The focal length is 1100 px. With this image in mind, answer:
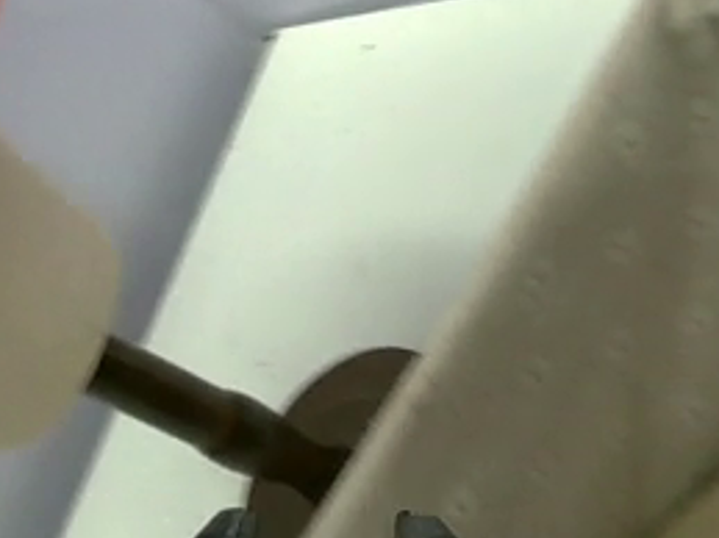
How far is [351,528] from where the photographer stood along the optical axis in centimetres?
31.9

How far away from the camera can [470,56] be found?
0.669m

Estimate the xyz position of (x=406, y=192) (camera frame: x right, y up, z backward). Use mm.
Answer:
(27, 44, -651)

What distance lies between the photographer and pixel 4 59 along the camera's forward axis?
748mm

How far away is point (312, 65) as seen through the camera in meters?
0.787

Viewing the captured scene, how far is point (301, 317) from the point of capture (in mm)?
666

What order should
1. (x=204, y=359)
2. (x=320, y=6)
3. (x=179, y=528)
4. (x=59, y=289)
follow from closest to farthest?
1. (x=59, y=289)
2. (x=179, y=528)
3. (x=204, y=359)
4. (x=320, y=6)

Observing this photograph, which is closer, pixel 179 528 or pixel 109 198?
pixel 179 528

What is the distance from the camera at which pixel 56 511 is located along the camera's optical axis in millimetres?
783

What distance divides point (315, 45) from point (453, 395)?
0.512m

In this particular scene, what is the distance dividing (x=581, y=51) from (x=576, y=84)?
0.072 feet

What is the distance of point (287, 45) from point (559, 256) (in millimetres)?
529

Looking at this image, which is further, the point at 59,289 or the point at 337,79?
the point at 337,79

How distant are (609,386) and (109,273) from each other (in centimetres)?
19.1

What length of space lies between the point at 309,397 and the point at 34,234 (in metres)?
0.235

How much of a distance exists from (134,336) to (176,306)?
6.8 cm

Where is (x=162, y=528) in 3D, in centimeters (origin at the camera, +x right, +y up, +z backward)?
(-12.3, -16.1, -66.5)

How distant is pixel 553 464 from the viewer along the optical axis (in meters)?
0.357

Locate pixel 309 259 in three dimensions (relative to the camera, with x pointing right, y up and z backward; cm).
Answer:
(-3.2, 0.5, -68.7)

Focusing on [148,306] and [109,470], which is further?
[148,306]

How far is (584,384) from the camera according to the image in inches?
13.91

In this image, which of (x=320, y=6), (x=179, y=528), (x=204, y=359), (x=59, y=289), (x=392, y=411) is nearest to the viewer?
(x=392, y=411)

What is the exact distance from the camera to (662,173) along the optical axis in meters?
0.343
